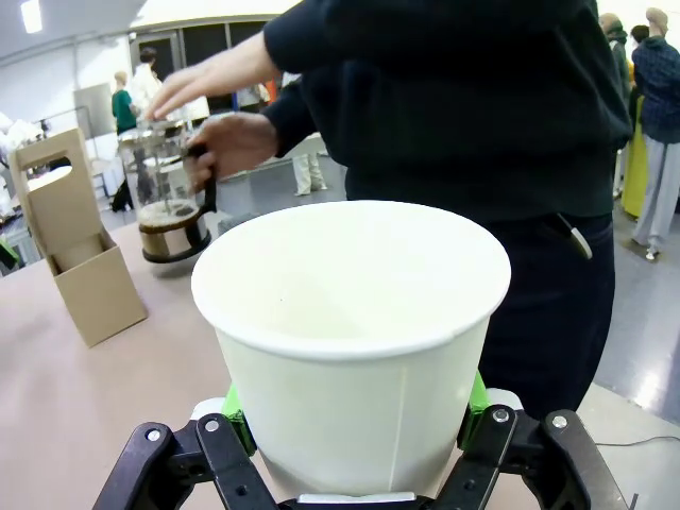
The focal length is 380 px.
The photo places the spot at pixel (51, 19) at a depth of 314.8 cm.
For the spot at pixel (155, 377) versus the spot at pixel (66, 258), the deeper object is the spot at pixel (66, 258).
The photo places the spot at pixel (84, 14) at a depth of 346.9 cm.
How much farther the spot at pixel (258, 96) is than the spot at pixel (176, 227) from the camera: 454.5 cm.
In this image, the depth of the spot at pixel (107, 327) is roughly 36.8 cm.
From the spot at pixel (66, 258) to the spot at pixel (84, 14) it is 541.2 cm.
